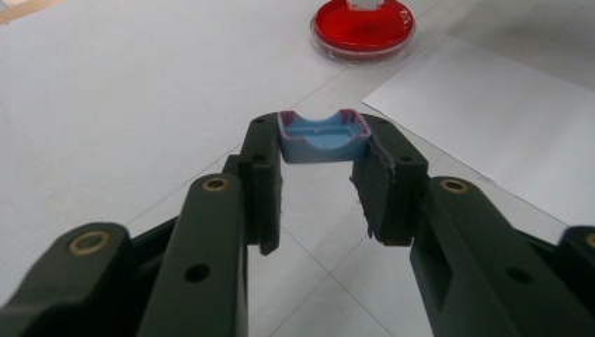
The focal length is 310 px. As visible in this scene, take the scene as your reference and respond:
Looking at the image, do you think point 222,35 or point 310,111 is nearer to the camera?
point 310,111

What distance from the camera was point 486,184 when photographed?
161mm

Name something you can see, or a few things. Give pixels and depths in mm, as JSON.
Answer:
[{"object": "small blue cap", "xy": [323, 135], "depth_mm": 86}, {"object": "red dish", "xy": [364, 28], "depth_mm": 231}]

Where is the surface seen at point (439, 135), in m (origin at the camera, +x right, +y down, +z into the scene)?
(0.085, -0.020, 0.182)

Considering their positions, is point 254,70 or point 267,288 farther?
point 254,70

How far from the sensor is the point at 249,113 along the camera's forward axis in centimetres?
20.4

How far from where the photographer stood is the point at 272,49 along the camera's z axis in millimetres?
243

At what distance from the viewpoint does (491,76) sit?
0.687 ft

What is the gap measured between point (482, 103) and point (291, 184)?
13.5cm

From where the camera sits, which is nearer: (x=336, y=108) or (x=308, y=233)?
(x=308, y=233)

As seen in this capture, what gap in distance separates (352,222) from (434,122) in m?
0.087

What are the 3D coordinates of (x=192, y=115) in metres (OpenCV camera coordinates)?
(-0.071, -0.036, 0.205)

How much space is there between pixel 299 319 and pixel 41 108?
0.233 meters

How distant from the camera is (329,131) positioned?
8.7 cm

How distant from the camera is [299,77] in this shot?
22.2cm

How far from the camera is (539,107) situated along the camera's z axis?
0.624 ft

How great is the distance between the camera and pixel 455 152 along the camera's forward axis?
0.174 meters

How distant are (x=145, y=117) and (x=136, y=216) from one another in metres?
0.078
